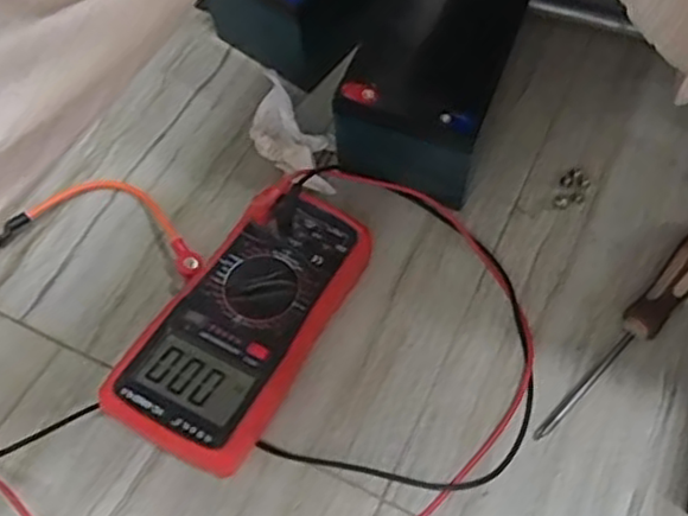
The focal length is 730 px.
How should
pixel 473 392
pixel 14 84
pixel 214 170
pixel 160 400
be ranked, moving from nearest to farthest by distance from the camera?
1. pixel 14 84
2. pixel 160 400
3. pixel 473 392
4. pixel 214 170

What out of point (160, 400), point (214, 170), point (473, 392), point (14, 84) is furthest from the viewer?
point (214, 170)

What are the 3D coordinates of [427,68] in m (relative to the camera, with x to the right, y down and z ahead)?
(0.066, -0.147, 0.559)

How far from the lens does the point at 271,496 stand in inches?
19.27

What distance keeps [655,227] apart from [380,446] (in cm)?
27.1

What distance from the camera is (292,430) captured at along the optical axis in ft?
1.660

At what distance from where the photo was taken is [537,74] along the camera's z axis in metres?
0.622

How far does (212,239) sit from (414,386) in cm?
18.7

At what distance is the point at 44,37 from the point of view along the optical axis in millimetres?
222

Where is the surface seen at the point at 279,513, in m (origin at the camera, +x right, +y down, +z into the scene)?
(-0.038, 0.161, 0.485)

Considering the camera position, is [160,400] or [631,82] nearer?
[160,400]

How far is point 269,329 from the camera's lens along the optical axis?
1.585 feet

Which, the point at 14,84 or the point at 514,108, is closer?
the point at 14,84

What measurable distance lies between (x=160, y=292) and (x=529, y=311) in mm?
270

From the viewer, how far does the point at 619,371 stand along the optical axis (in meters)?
0.508

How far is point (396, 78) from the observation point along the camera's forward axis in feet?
1.860

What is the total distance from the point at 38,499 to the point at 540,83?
0.486 m

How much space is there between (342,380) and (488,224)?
16.3 cm

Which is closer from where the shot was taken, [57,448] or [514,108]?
[57,448]

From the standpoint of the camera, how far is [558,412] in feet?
1.633

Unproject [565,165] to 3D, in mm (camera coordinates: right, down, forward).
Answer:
(181, -75, 579)

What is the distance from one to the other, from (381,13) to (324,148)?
0.463 ft

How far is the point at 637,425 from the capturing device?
0.492 m
